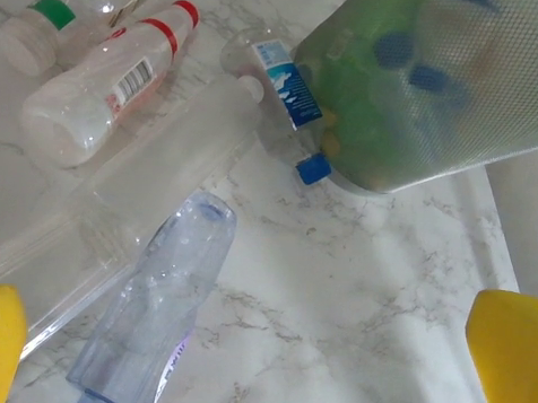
Question: Suppose something hits the fallen bottle near 279,86 on the side opposite the red-capped bottle near 103,95. Does the fallen bottle near 279,86 move left or right in the image?
Answer: left

Question: In a horizontally flipped copy of this photo, which side of the fallen bottle near 279,86 would the red-capped bottle near 103,95 be on: left or right?
Answer: right

